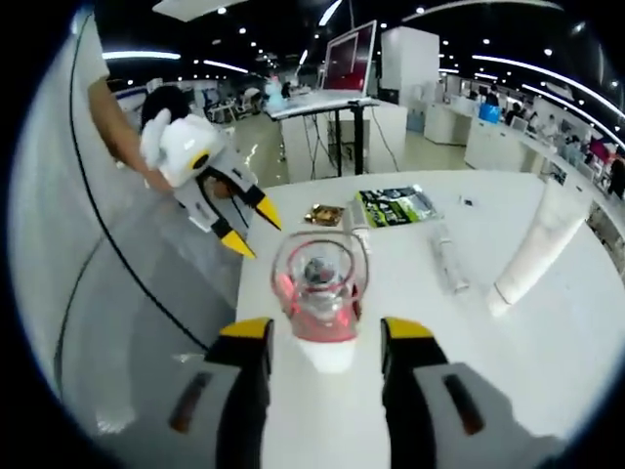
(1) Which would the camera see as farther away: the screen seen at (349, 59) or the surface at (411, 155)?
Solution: surface at (411, 155)
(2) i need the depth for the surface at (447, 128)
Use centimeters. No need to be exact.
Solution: 291
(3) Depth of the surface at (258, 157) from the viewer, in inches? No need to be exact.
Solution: 115
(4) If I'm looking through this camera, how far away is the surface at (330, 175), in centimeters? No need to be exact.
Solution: 204
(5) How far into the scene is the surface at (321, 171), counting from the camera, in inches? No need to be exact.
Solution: 79
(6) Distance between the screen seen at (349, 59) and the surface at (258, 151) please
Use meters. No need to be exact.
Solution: 3.05
